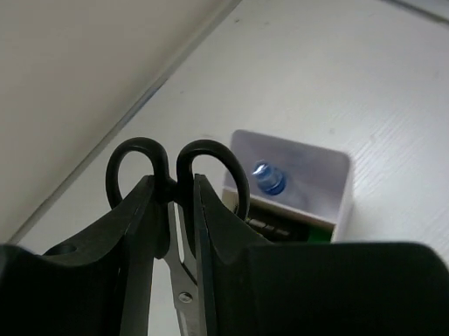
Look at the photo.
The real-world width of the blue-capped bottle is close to 2.1 centimetres.
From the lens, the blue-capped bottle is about 26.7 centimetres away.
